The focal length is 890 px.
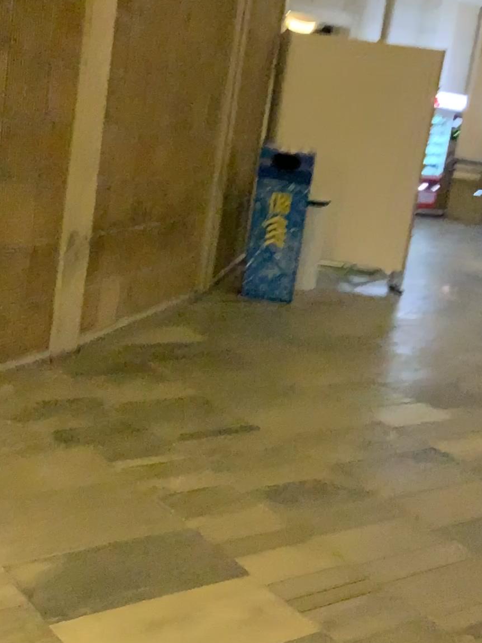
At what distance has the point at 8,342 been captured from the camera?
370 centimetres

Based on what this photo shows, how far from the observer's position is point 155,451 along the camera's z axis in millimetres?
3177

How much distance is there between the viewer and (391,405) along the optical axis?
162 inches

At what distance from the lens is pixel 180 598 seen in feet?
7.34

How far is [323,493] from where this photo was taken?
9.93 ft

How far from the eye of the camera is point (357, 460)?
338cm

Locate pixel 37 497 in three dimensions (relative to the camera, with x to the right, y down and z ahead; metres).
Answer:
(-0.61, 0.53, 2.67)

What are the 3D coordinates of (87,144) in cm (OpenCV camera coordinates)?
(-67, -77, 384)

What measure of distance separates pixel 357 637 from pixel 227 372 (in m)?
2.13

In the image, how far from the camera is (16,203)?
3.52 m

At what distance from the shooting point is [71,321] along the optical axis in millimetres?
4080

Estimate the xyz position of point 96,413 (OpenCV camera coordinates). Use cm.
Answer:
(-56, 36, 345)

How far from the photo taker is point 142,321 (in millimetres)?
4822
